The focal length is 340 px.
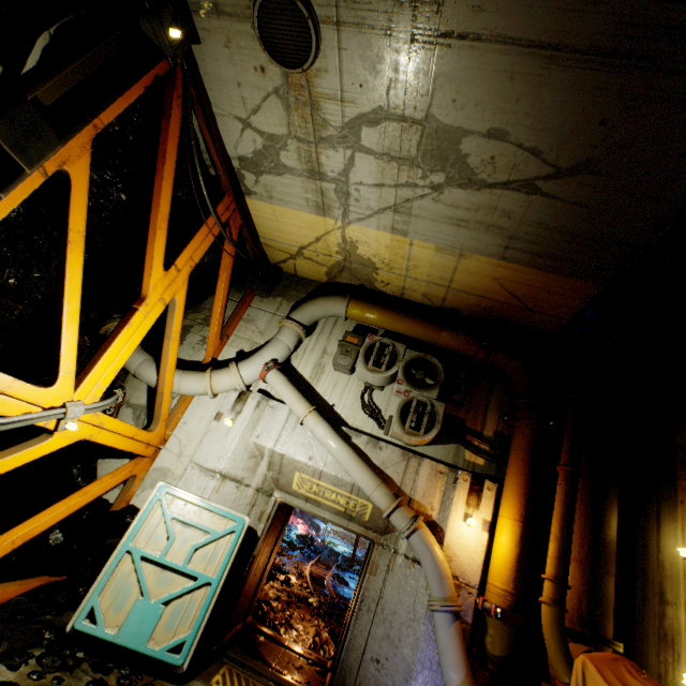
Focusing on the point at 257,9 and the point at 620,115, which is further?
the point at 257,9

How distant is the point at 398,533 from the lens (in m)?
5.93

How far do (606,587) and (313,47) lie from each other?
7782mm

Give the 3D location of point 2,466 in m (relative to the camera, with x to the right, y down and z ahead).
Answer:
(-3.94, 1.43, 3.97)

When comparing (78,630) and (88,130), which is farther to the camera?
(78,630)

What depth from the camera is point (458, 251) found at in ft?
19.2

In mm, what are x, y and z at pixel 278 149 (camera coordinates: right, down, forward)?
(-1032, -3078, 5457)

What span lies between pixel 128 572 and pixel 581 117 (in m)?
8.05

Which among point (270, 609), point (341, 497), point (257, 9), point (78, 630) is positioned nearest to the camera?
point (257, 9)

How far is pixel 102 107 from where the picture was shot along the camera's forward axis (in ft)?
12.3

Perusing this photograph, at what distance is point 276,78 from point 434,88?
2091 millimetres

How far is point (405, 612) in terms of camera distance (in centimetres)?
519

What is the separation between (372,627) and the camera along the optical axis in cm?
536

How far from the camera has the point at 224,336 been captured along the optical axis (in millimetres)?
7609

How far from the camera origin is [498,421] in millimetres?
6625

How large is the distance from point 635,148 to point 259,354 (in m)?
6.16

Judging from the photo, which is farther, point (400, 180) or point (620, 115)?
point (400, 180)

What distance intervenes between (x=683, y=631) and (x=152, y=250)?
865cm

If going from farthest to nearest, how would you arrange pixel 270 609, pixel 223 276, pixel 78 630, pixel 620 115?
pixel 270 609 → pixel 223 276 → pixel 78 630 → pixel 620 115

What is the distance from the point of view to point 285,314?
7996mm

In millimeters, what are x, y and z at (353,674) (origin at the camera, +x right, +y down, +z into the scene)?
(153, 4991, 5160)

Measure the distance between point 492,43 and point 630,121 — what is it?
5.37 feet

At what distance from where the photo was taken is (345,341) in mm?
7121
